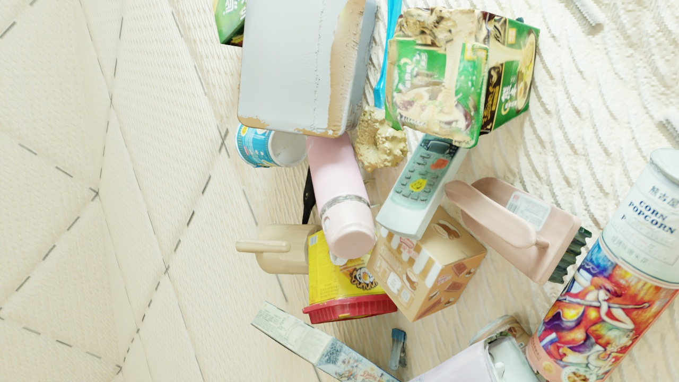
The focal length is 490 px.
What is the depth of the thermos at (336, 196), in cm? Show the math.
Opposite edges: (326, 137), (354, 259)
Physical size across the view ≈ 16.3 cm
Apparent size = √((354 − 326)² + (259 − 137)²) = 125 px
Distance = focal length × physical size / apparent size = 490 × 16.3 / 125 = 63.9 cm
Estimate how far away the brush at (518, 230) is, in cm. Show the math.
Opposite edges: (454, 180), (574, 263)
Physical size across the view ≈ 13.6 cm
Apparent size = √((574 − 454)² + (263 − 180)²) = 146 px
Distance = focal length × physical size / apparent size = 490 × 13.6 / 146 = 45.6 cm
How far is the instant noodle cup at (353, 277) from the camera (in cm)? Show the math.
Opposite edges: (302, 308), (396, 308)
Physical size across the view ≈ 13.1 cm
Apparent size = 396 − 302 = 94 px
Distance = focal length × physical size / apparent size = 490 × 13.1 / 94 = 68.3 cm
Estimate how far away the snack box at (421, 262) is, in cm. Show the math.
Opposite edges: (386, 294), (464, 228)
Physical size across the view ≈ 11.9 cm
Apparent size = √((464 − 386)² + (294 − 228)²) = 102 px
Distance = focal length × physical size / apparent size = 490 × 11.9 / 102 = 57.2 cm
